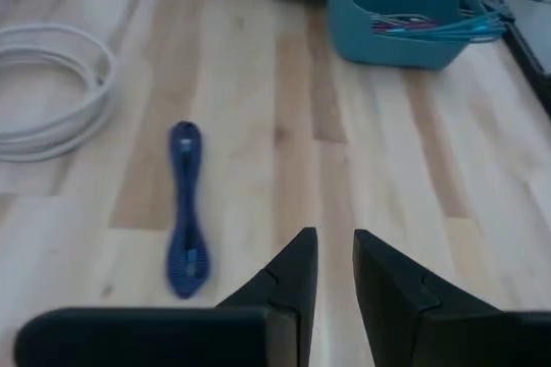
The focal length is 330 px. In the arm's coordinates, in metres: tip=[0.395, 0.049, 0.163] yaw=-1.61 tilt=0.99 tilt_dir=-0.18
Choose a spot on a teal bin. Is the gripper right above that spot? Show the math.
Teal bin: pixel (366, 47)
Spot straight below the gripper: (274, 340)
Offset right in the image ≈ 0.094 m
Offset up in the image ≈ 0.340 m
Image right, in the arm's axes = (cos(yaw), sin(yaw)) = (cos(-1.61), sin(-1.61)) = (-0.039, -0.999)
Image up, in the arm's axes = (-sin(yaw), cos(yaw)) = (0.999, -0.039)
Move = offset right × image right + offset up × image up = 0.094 × (-0.039, -0.999) + 0.340 × (0.999, -0.039) = (0.336, -0.107) m
Goal = tip + move = (0.395, 0.049) + (0.336, -0.107) = (0.731, -0.058) m
Distance to move = √(0.336² + (-0.107)²) = 0.353 m
Lined up (within 0.02 m)? 0.353 ≥ 0.02, so no
